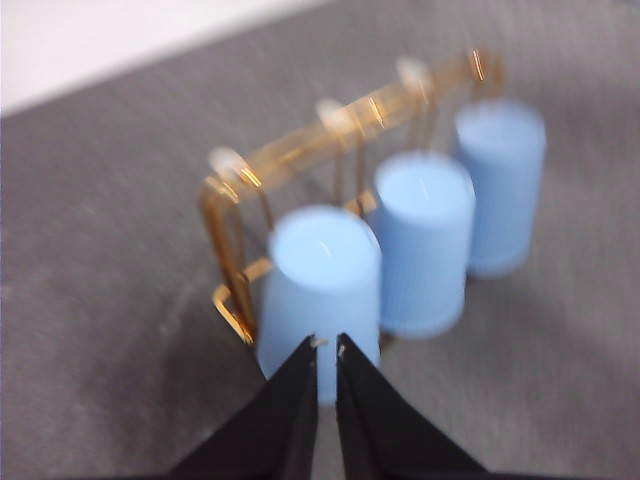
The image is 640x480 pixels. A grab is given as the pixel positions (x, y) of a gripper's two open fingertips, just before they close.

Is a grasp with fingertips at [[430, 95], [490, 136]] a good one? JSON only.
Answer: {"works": false, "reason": "off_balance"}

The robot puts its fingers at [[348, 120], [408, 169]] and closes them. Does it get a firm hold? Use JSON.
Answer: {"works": true}

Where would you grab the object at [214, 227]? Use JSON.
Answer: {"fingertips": [[374, 130], [399, 149]]}

